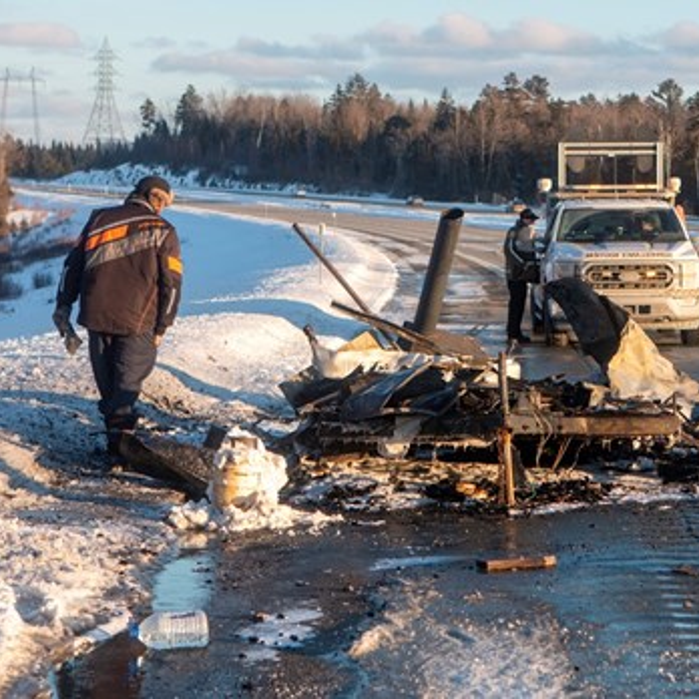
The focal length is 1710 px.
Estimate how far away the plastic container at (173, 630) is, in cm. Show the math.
Edges: (137, 632), (209, 628)
Actual size ~ 27.8 cm
Size in the image = sqrt((209 - 137)**2 + (632 - 628)**2) = 72 px
Distance from the camera = focal length * actual size / size in the image = 1710 * 27.8 / 72 = 660.2 cm
